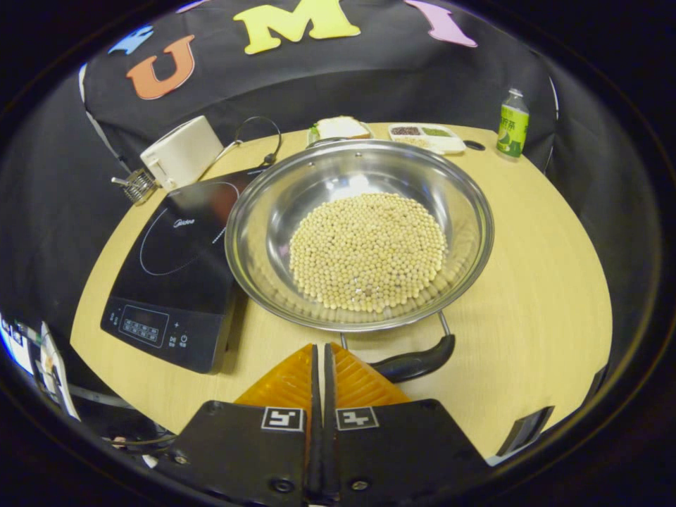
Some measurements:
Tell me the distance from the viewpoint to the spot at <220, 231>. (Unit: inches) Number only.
10.0
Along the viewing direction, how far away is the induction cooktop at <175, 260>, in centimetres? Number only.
22.9
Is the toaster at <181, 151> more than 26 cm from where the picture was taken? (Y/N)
Y
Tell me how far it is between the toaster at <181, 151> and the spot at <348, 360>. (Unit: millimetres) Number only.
568
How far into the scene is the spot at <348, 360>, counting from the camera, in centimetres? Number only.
11.5
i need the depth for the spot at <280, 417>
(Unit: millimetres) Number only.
57
